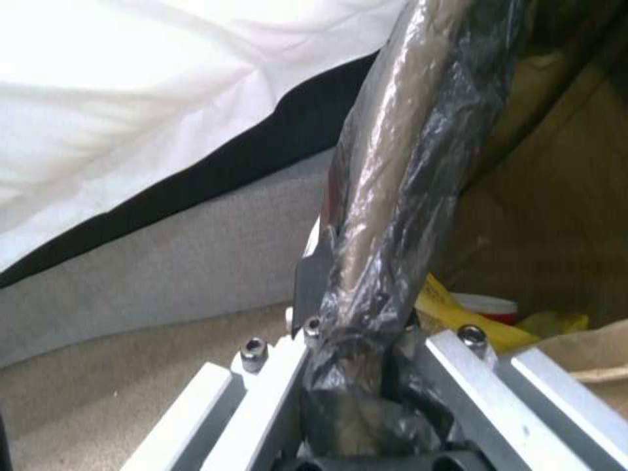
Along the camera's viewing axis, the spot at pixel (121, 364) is 54 cm out.
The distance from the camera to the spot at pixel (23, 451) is 49 cm.
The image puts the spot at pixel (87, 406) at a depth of 50 cm.
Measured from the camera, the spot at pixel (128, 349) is 56 cm away.
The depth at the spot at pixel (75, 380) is 53 cm.
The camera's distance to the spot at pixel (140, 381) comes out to 51 cm.
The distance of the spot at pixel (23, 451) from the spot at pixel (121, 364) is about 15 cm.
